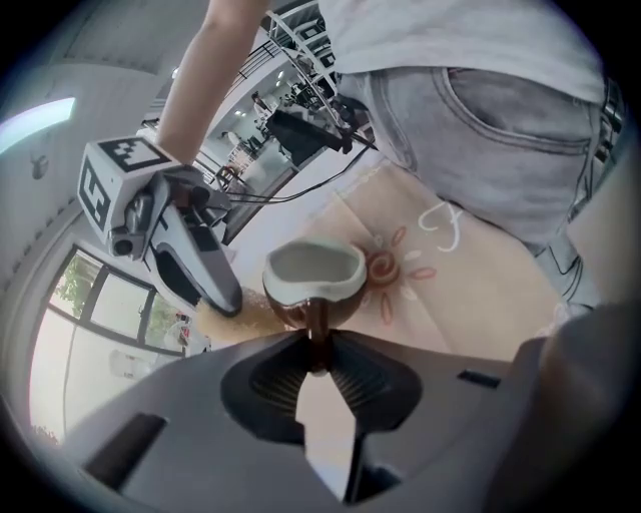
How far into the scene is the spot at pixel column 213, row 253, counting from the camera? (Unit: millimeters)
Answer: 111 millimeters, roughly.
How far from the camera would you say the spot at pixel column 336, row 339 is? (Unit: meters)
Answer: The spot at pixel column 336, row 339 sits about 0.092 meters away.
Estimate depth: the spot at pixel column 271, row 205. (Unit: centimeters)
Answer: About 42.8 centimeters.
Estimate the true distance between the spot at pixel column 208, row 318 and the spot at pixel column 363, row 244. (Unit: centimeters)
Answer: approx 18.6 centimeters
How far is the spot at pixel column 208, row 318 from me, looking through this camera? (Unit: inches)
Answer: It's about 3.9 inches away.
